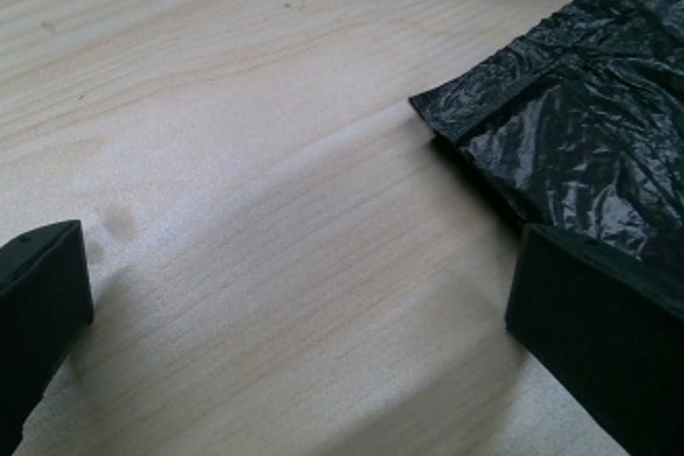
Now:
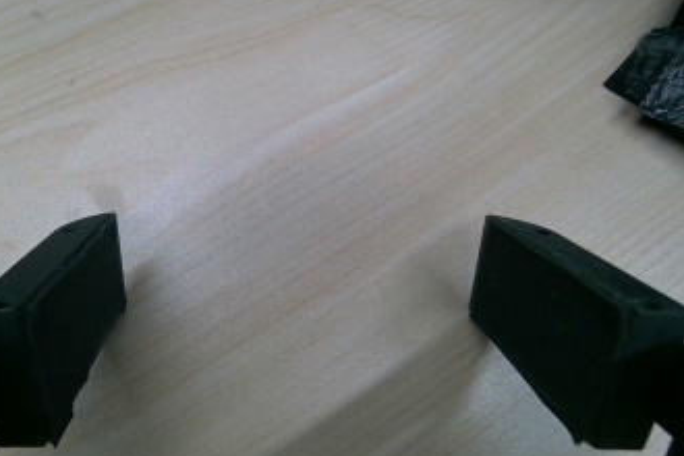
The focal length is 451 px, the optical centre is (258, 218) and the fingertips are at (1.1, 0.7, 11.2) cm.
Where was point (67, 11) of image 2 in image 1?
[79, 22]
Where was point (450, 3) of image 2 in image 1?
[477, 19]
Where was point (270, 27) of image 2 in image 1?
[290, 42]
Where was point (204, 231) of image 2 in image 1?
[219, 257]
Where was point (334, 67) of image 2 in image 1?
[357, 84]
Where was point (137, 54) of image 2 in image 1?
[151, 68]
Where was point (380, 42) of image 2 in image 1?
[404, 59]
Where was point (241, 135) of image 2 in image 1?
[259, 155]
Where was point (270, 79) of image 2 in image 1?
[290, 96]
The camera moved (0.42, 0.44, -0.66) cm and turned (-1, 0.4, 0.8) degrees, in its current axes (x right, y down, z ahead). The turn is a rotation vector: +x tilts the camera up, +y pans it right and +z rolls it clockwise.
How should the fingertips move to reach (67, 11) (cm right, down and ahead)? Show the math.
Match in image 1: (79, 22)
Lens distortion: small
Corrected for the turn = (79, 22) rotated by (1, -0.4, -0.8) degrees = (71, 15)
Parallax in x = 71 - 67 = 4 px, too small to triangulate
Estimated depth ≈ 14.6 cm
Right of the camera ≈ -6.3 cm
Down from the camera ≈ -6.8 cm
From the fingertips = (right, down, depth) - fingertips = (-6.3, -6.8, 14.6) - (1.1, 0.7, 11.2) = (-7.4, -7.5, 3.4) cm
Would closing now pinch that exact spot? no
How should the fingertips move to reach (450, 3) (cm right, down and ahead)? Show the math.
Match in image 1: (477, 19)
Lens distortion: small
Corrected for the turn = (477, 19) rotated by (1, -0.4, -0.8) degrees = (472, 7)
Parallax in x = 472 - 450 = 22 px
Pixels from centre = 472 - 258 = 214 px
Depth = (focal length · move right - pixels from centre · move ahead) / parallax = (451 · 0.42 - 214 · (-0.66)) / 22 = (189.42 - (-141.24)) / 22 = 330.66 / 22 = 15.0 cm
Right of the camera ≈ 6.5 cm
Down from the camera ≈ -7.3 cm
From the fingertips = (right, down, depth) - fingertips = (6.5, -7.3, 15.0) - (1.1, 0.7, 11.2) = (5.4, -8.0, 3.8) cm
Would closing now pinch that exact spot? no
